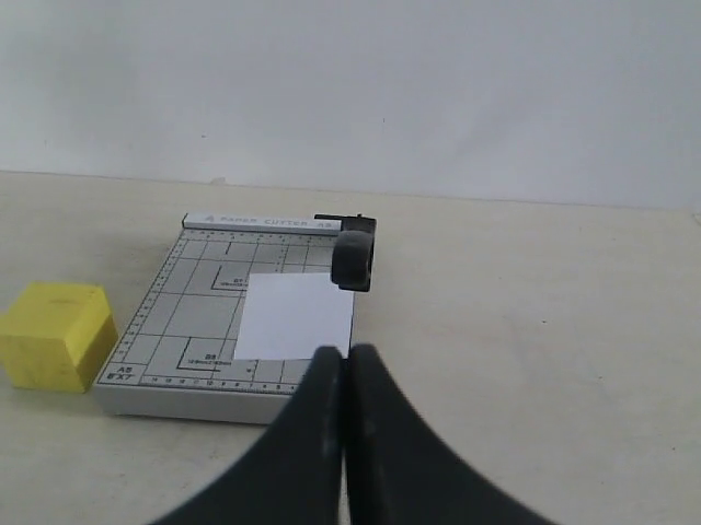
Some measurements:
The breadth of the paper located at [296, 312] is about 3.6 in.
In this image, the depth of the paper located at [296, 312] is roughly 18.0 in.
